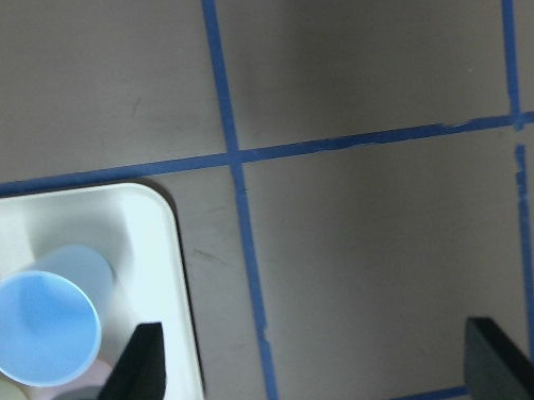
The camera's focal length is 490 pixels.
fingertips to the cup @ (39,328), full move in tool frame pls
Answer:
left by 18.6 cm / down by 9.3 cm / forward by 19.2 cm
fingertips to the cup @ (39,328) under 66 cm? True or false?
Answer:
true
